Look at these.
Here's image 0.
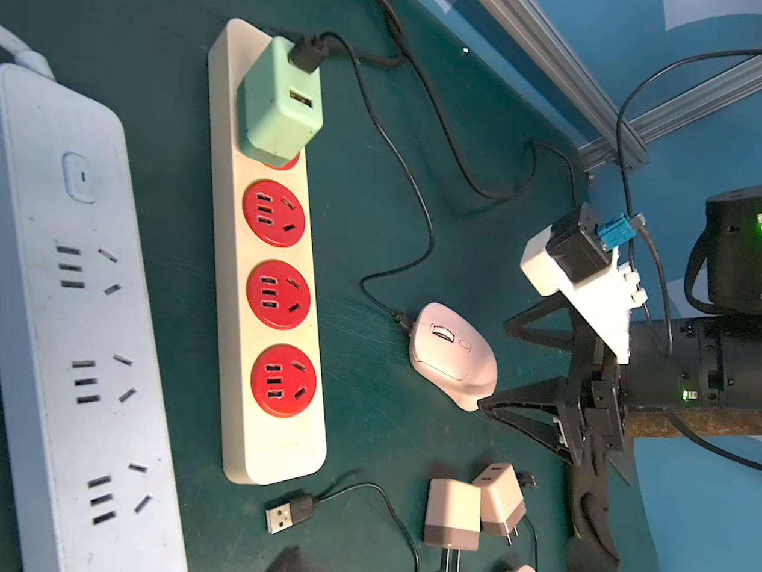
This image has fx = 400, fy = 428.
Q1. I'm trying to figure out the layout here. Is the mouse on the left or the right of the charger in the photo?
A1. right

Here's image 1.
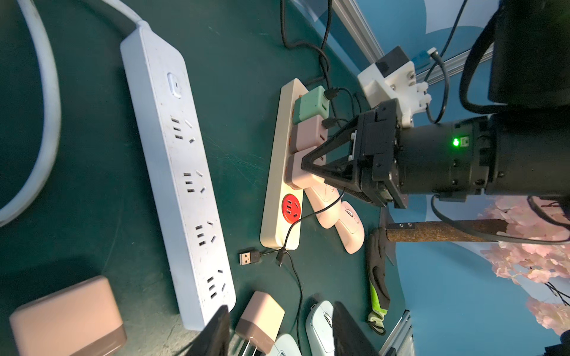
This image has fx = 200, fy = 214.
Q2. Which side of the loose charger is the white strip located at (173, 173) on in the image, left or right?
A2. left

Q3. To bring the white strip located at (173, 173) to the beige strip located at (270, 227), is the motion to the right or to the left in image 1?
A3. right

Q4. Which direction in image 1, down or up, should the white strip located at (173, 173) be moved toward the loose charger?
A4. down

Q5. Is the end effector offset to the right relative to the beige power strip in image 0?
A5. yes

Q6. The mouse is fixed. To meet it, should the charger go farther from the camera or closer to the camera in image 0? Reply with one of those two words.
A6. farther

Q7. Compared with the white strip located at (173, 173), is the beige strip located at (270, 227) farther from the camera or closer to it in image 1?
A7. farther

